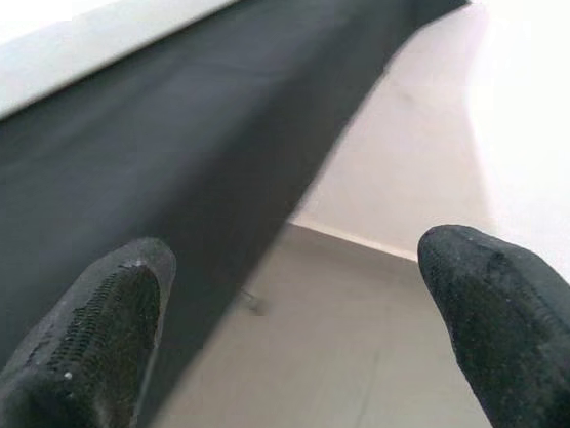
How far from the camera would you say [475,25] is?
592mm

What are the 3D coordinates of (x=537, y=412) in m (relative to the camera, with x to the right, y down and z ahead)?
(0.038, 0.030, 0.065)

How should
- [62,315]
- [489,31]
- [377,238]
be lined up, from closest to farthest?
[62,315] → [489,31] → [377,238]

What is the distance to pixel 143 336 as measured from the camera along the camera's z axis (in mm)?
82

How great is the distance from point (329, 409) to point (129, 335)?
831 millimetres

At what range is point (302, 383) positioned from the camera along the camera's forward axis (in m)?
0.836

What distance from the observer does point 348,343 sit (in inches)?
34.69

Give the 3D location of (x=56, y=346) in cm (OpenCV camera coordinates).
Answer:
(-3.4, 2.0, 6.2)

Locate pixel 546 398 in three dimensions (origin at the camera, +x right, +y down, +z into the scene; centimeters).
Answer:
(3.9, 2.7, 6.4)

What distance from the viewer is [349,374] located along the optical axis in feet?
2.796

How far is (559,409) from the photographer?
6.3cm

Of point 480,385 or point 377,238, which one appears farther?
point 377,238

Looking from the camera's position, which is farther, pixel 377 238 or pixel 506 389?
pixel 377 238

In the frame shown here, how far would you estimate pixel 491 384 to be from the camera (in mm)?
76

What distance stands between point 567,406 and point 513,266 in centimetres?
2.2

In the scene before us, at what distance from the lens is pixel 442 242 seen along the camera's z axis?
9.6 centimetres

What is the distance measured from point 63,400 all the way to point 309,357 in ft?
2.778

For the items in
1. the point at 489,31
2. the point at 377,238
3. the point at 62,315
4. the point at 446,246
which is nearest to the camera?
the point at 62,315

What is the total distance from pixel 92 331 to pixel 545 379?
69 mm

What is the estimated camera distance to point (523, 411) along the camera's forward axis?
6.8 cm

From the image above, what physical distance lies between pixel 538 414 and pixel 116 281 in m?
0.072

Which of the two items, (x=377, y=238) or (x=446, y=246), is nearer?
(x=446, y=246)
